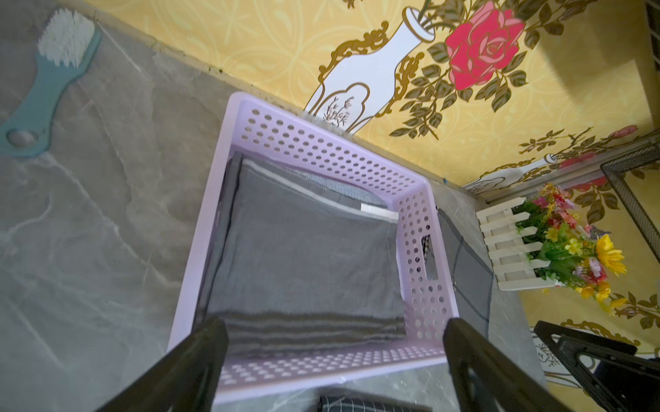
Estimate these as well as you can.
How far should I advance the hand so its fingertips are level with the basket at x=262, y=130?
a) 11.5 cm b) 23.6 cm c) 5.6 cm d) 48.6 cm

b

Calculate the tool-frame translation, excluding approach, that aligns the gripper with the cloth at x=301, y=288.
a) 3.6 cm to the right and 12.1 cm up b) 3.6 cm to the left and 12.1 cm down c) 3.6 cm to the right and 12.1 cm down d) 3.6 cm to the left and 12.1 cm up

b

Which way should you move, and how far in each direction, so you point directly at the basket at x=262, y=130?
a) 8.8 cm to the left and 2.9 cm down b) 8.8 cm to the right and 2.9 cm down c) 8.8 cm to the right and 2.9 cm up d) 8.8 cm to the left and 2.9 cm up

d

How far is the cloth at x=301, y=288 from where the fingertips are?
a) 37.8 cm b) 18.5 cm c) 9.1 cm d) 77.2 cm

b

